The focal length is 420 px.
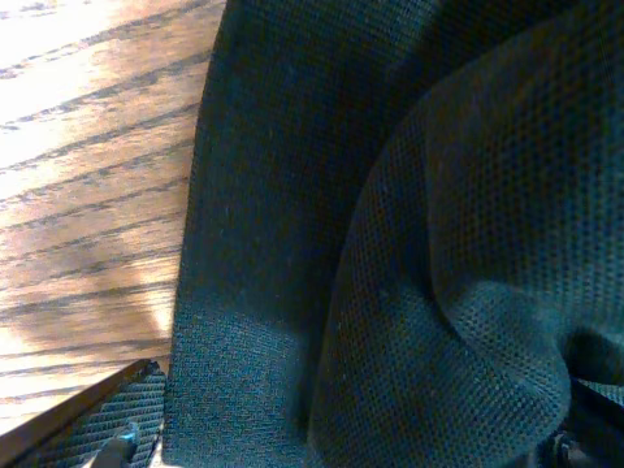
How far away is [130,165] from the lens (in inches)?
3.30

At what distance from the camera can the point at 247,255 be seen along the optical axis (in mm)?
88

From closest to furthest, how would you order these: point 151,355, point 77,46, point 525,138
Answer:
point 525,138
point 77,46
point 151,355

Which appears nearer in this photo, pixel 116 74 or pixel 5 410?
pixel 116 74

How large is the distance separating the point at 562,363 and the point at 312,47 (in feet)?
0.23

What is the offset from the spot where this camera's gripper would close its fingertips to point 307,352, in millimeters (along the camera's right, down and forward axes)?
(-9, -7, 2)

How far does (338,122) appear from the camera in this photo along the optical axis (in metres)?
0.08

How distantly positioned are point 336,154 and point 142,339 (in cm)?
6.2

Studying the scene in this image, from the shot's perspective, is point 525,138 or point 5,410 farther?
point 5,410

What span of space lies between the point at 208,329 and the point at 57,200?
0.04 metres

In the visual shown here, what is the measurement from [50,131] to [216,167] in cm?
3.1

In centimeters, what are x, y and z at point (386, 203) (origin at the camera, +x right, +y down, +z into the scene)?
(1.4, -0.5, 7.5)

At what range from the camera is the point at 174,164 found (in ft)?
0.27

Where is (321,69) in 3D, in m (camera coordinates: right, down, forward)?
(0.002, -0.029, 0.076)

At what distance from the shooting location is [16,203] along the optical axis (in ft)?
0.29

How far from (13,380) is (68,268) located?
3.6 centimetres

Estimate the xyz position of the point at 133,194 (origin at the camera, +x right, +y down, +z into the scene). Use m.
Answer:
(-0.035, -0.008, 0.086)

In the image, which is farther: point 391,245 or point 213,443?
point 213,443

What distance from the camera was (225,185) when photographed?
8.3 cm

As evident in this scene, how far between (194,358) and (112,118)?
0.05 metres

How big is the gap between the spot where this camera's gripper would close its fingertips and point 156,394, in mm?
42

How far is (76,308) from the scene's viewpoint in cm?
9.7

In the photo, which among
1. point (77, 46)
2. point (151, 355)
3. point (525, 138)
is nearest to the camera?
point (525, 138)

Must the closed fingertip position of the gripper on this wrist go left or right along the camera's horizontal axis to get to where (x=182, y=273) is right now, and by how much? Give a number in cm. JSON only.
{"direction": "left", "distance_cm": 3.5}

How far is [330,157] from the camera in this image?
0.266 feet

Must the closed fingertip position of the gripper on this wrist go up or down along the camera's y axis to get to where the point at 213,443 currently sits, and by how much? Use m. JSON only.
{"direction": "down", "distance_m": 0.019}

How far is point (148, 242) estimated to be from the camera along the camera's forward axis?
0.296 feet
